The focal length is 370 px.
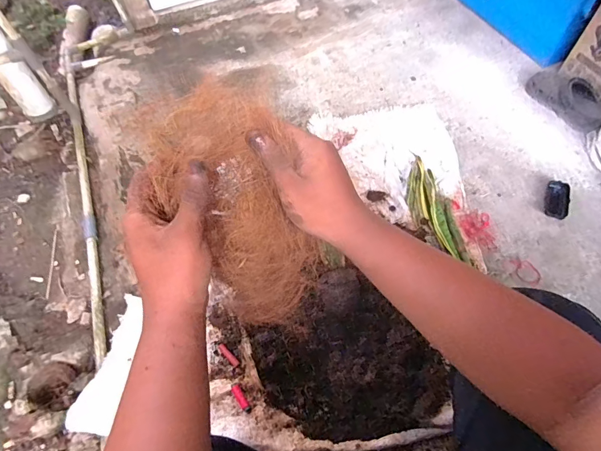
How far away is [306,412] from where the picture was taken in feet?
2.329

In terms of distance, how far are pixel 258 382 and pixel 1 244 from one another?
2.410 ft

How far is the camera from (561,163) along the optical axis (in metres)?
0.959

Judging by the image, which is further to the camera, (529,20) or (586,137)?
(529,20)

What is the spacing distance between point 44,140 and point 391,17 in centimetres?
118.8

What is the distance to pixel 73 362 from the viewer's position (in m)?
0.739

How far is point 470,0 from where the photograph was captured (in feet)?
4.337

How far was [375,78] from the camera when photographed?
1.188m

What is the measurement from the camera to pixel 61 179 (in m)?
1.028

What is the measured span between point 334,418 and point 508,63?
1177 mm

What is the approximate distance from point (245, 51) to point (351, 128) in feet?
1.650

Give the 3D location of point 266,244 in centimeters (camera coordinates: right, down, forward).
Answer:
(-3.4, 1.9, 37.3)

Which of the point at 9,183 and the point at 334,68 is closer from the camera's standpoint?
the point at 9,183

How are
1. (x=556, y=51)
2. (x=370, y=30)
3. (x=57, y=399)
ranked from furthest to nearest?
(x=370, y=30) → (x=556, y=51) → (x=57, y=399)

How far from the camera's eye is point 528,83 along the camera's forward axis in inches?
43.37

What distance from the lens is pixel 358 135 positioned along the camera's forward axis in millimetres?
1073

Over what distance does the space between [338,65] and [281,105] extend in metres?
0.251

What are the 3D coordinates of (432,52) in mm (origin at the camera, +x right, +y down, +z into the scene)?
(437, -572, 1242)

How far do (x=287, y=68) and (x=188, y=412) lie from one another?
1153 mm

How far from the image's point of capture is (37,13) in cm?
141.0

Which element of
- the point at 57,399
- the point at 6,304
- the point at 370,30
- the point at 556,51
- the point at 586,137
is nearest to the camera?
the point at 57,399

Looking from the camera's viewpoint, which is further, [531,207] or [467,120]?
[467,120]

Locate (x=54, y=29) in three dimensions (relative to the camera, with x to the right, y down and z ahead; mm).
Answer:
(-879, -702, 1381)
